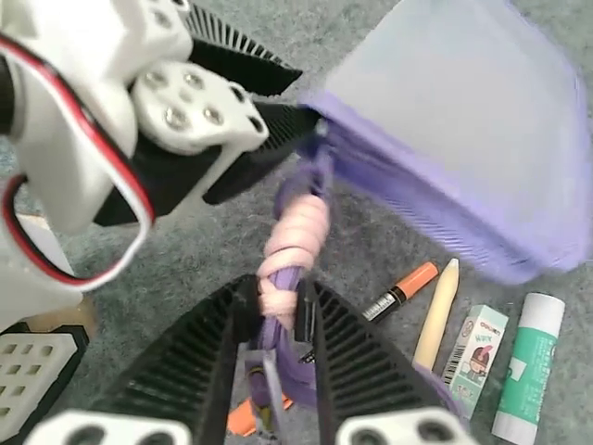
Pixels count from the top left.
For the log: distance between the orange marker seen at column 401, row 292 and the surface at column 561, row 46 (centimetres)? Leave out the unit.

23.4

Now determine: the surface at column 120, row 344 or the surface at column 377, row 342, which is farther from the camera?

surface at column 120, row 344

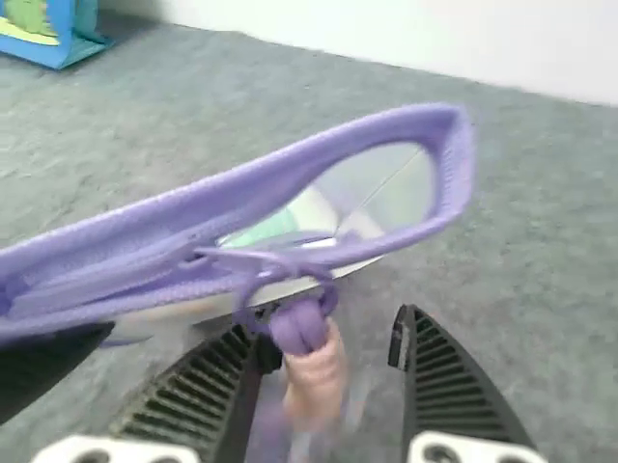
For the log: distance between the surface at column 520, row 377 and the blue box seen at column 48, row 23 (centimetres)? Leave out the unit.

55.6

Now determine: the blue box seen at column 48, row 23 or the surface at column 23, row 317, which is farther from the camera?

blue box seen at column 48, row 23

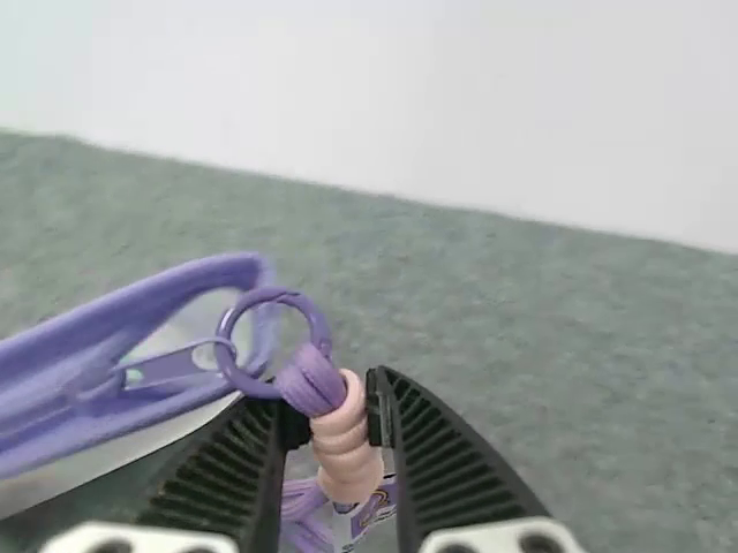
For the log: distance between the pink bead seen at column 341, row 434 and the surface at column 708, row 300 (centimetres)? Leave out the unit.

45.5

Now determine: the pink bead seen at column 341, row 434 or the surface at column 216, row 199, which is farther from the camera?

surface at column 216, row 199

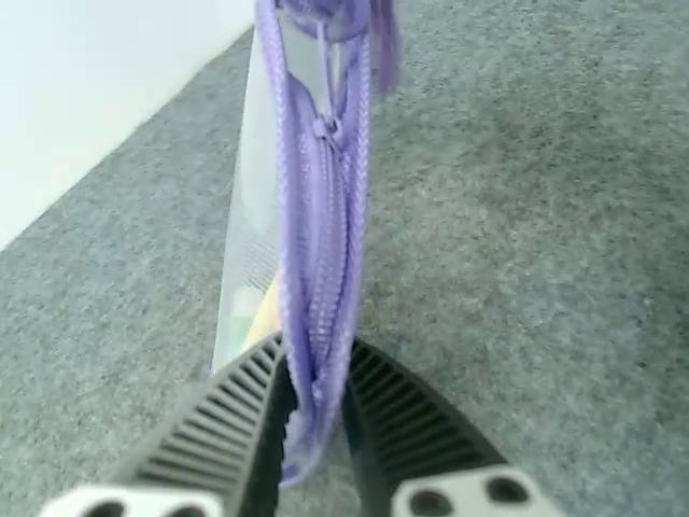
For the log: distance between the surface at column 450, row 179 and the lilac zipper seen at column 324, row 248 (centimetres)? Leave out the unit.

23.4

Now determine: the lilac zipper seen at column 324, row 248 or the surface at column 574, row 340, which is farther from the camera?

surface at column 574, row 340

